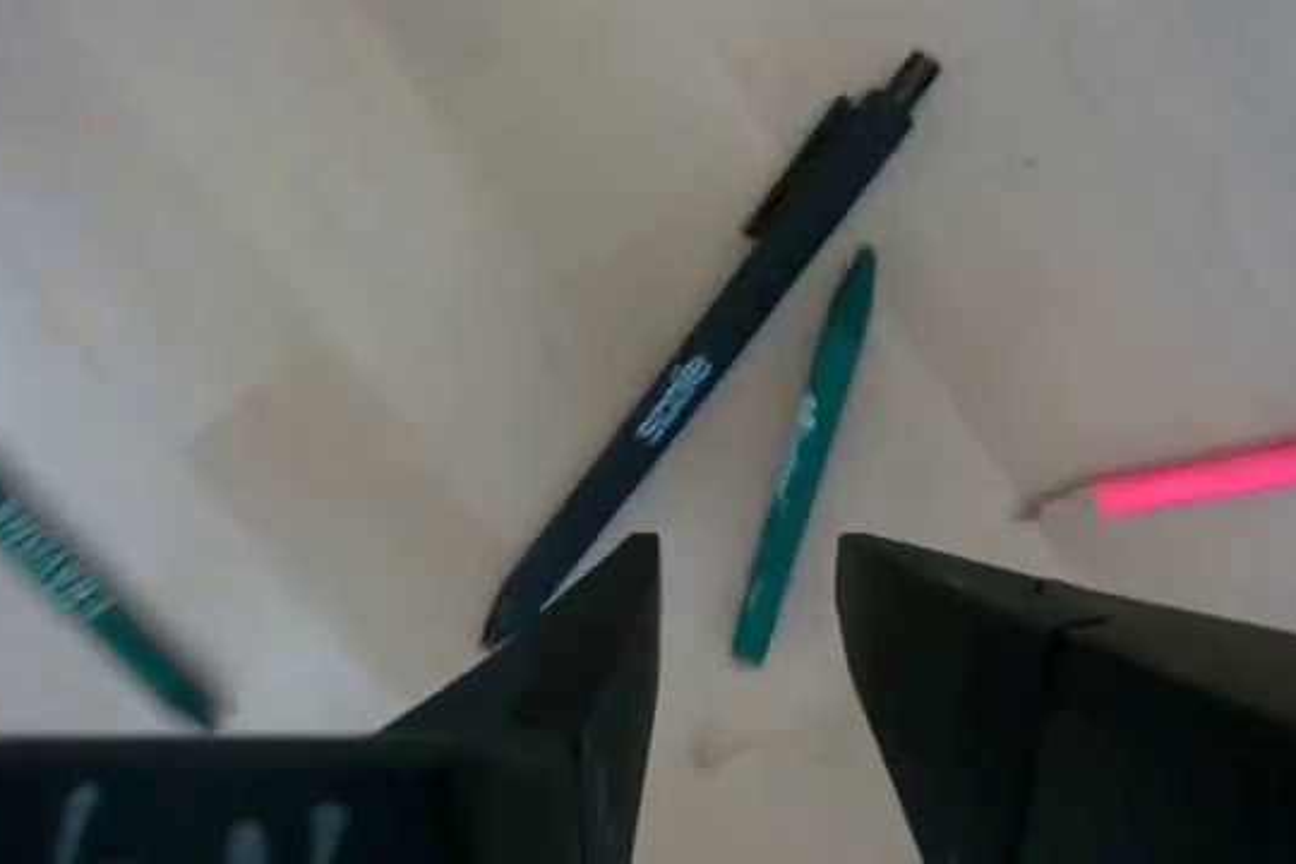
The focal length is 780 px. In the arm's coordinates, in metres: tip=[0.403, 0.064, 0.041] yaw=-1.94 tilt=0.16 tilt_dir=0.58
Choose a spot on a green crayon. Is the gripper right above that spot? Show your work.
Green crayon: at (800, 457)
Going straight down, the gripper lands at: (775, 451)
Gap right in the picture: about 0.005 m
Gap up in the picture: about -0.001 m
Picture right, in the arm's axes = (cos(yaw), sin(yaw)) = (cos(-1.94), sin(-1.94)) = (-0.361, -0.933)
Picture up, in the arm's axes = (-sin(yaw), cos(yaw)) = (0.933, -0.361)
Move = gap right * picture right + gap up * picture up = 0.005 * (-0.361, -0.933) + (-0.001) * (0.933, -0.361) = (-0.003, -0.004) m
Goal = tip + move = (0.403, 0.064) + (-0.003, -0.004) = (0.400, 0.060) m
Length of the move = sqrt((-0.003)^2 + (-0.004)^2) = 0.005 m
Lined up (within 0.02 m)? 0.005 < 0.02, so yes
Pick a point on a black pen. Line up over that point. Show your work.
Black pen: at (706, 385)
Going straight down, the gripper lands at: (775, 451)
Gap right in the picture: about -0.014 m
Gap up in the picture: about 0.014 m
Picture right, in the arm's axes = (cos(yaw), sin(yaw)) = (cos(-1.94), sin(-1.94)) = (-0.361, -0.933)
Picture up, in the arm's axes = (-sin(yaw), cos(yaw)) = (0.933, -0.361)
Move = gap right * picture right + gap up * picture up = -0.014 * (-0.361, -0.933) + 0.014 * (0.933, -0.361) = (0.018, 0.008) m
Goal = tip + move = (0.403, 0.064) + (0.018, 0.008) = (0.421, 0.072) m
Length of the move = sqrt(0.018^2 + 0.008^2) = 0.01970 m
Lined up before the move (within 0.02 m)? 0.01970 < 0.02, so yes
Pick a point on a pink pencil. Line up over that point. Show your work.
Pink pencil: at (1270, 469)
Going straight down, the gripper lands at: (775, 451)
Gap right in the picture: about 0.098 m
Gap up in the picture: about -0.001 m
Picture right, in the arm's axes = (cos(yaw), sin(yaw)) = (cos(-1.94), sin(-1.94)) = (-0.361, -0.933)
Picture up, in the arm's axes = (-sin(yaw), cos(yaw)) = (0.933, -0.361)
Move = gap right * picture right + gap up * picture up = 0.098 * (-0.361, -0.933) + (-0.001) * (0.933, -0.361) = (-0.036, -0.091) m
Goal = tip + move = (0.403, 0.064) + (-0.036, -0.091) = (0.367, -0.027) m
Length of the move = sqrt((-0.036)^2 + (-0.091)^2) = 0.098 m
Lined up before the move (within 0.02 m)? 0.098 >= 0.02, so no
